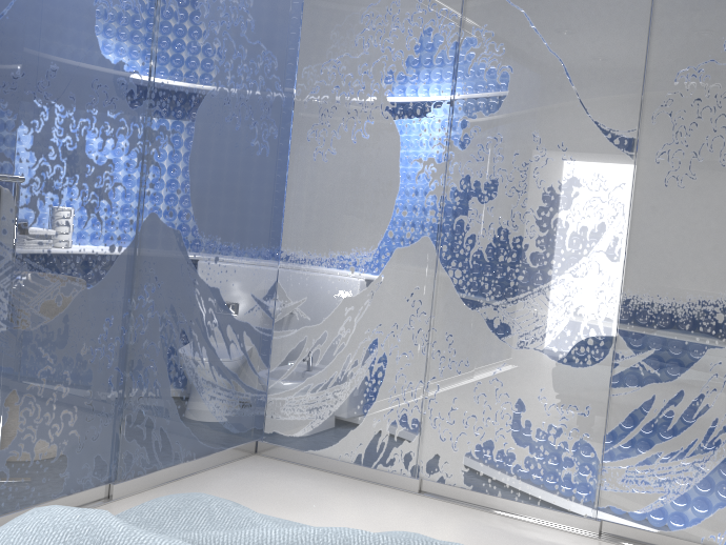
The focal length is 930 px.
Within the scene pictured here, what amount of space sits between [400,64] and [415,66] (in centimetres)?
8

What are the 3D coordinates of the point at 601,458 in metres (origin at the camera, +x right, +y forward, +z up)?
(1.03, 4.05, -0.80)

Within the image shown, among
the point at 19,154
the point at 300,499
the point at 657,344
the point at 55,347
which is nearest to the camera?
the point at 19,154

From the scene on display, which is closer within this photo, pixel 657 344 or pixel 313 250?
pixel 657 344

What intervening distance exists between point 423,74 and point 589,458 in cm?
191

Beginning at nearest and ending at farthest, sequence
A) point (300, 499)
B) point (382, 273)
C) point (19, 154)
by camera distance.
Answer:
point (19, 154) < point (300, 499) < point (382, 273)

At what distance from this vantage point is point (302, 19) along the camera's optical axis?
4694mm

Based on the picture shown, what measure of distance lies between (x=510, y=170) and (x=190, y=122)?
4.74 feet

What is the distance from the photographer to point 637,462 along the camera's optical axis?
4.00 m

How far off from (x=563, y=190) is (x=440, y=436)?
4.20ft

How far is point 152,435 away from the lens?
4123 millimetres

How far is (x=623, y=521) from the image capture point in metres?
4.03

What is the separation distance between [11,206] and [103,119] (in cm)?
55

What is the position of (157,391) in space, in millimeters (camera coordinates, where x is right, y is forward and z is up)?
(-902, 4116, -523)

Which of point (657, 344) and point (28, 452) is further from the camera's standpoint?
point (657, 344)

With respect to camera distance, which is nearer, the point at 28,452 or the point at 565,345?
the point at 28,452

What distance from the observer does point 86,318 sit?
3.72 m

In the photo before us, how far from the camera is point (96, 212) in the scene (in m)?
3.70

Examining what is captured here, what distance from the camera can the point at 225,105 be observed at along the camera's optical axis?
4.30 metres

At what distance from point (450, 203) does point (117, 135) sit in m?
1.54

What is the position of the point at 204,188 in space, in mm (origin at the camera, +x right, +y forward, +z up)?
(-718, 4239, 380)

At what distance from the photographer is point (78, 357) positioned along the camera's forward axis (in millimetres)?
3706

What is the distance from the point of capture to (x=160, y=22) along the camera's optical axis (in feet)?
12.6
